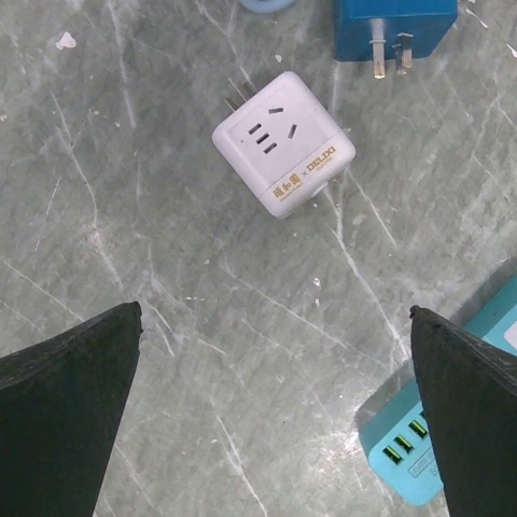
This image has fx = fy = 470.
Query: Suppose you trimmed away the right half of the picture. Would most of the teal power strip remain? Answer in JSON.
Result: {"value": "no"}
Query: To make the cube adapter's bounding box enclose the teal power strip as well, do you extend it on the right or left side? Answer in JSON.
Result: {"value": "right"}
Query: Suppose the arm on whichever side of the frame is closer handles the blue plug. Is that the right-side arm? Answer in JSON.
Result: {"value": "yes"}
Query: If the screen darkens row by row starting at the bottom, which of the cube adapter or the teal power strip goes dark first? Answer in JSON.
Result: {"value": "the teal power strip"}
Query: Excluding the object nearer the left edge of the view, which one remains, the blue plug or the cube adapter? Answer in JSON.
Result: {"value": "the blue plug"}
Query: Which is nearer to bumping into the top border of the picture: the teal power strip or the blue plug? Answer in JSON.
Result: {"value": "the blue plug"}
